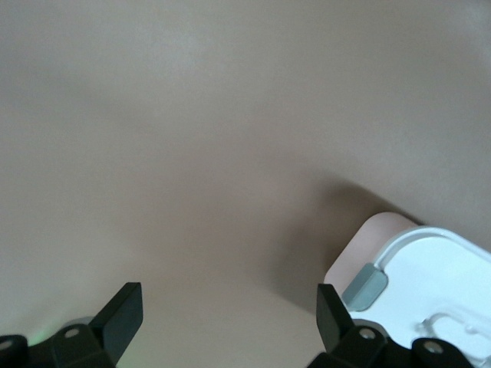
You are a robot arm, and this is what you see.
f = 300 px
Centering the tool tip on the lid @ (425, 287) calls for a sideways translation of 0.24 metres to the right.
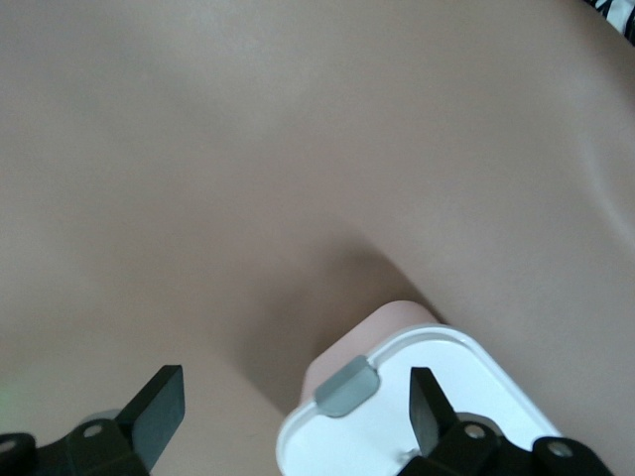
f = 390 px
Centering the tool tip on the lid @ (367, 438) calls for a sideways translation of 0.06 metres to the right.
